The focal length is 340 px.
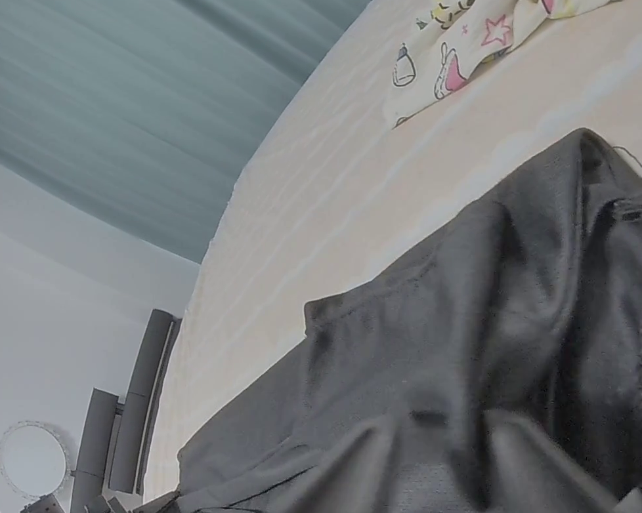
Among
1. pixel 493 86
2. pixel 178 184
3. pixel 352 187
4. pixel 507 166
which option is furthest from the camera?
pixel 178 184

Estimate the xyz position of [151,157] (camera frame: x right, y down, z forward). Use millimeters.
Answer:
(-1046, -567, 2019)

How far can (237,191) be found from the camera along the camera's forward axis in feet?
4.444

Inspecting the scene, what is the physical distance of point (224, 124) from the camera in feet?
5.924

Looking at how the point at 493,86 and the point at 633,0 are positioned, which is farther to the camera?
the point at 493,86

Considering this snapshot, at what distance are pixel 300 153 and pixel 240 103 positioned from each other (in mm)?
1292

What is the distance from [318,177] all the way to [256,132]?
1.533m

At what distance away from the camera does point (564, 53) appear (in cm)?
13.4

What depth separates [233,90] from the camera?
5.375 ft

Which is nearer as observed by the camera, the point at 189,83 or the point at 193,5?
the point at 193,5

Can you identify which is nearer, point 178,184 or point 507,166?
point 507,166

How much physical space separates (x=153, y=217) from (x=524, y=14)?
2590mm

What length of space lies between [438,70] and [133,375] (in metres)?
2.493

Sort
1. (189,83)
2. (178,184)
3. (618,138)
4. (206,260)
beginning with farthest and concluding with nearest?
(178,184)
(189,83)
(206,260)
(618,138)

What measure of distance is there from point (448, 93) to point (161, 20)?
5.700 ft

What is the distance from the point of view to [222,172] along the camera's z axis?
81.04 inches

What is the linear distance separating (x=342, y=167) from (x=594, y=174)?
0.965ft

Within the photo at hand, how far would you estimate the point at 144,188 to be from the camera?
7.235ft

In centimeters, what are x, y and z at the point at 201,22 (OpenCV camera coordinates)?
(-60.2, -102.1, 138.3)

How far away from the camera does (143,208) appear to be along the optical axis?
2350 millimetres

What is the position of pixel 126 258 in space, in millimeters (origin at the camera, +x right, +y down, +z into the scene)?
(-1414, 24, 2438)

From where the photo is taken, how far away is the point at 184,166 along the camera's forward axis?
80.85 inches

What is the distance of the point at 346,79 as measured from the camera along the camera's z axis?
57.9cm
